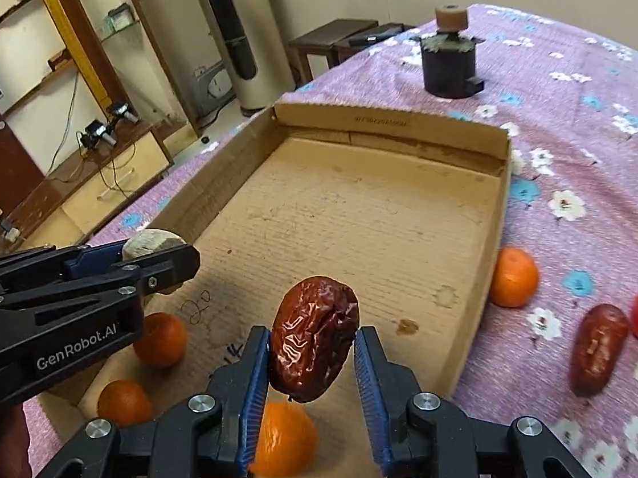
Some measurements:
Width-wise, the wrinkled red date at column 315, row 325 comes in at 2.7 centimetres.
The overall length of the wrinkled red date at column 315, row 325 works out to 4.2 centimetres.
